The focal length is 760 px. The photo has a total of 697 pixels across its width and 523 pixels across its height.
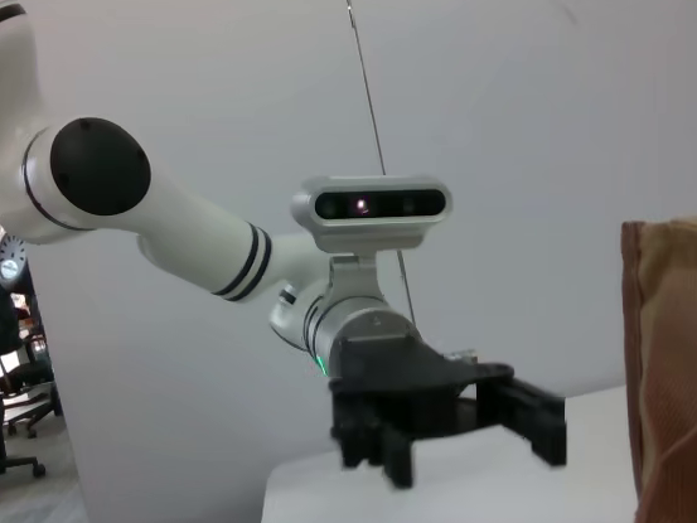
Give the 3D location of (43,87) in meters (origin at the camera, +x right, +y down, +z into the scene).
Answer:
(-0.325, -0.186, 0.831)

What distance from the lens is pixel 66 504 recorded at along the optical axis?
2913 mm

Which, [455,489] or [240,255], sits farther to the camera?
[455,489]

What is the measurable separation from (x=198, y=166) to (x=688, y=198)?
56.3 cm

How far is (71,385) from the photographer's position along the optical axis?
33.48 inches

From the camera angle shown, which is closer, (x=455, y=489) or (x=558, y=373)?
(x=455, y=489)

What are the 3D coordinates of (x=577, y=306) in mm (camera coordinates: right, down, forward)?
(266, 53, 881)

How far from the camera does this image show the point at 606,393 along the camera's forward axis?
0.851 meters

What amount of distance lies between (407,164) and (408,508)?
38.3 cm

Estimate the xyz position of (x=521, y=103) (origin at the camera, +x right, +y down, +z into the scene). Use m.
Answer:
(0.197, -0.180, 0.865)

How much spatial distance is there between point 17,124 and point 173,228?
110 mm

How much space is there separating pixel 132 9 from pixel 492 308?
515mm

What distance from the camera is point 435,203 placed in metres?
0.484

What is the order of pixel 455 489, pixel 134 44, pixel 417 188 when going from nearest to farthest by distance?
pixel 417 188, pixel 455 489, pixel 134 44

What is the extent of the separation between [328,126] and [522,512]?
46.0 centimetres

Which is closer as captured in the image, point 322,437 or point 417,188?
point 417,188

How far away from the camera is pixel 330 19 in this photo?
33.32 inches

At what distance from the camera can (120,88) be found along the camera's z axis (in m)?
0.836

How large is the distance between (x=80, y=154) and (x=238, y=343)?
0.442 meters

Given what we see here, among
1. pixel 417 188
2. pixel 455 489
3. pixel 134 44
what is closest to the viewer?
pixel 417 188

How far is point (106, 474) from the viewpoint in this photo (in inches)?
33.74

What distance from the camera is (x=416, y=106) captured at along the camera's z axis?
85.7 cm

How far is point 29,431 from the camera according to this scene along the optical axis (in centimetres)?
413.6
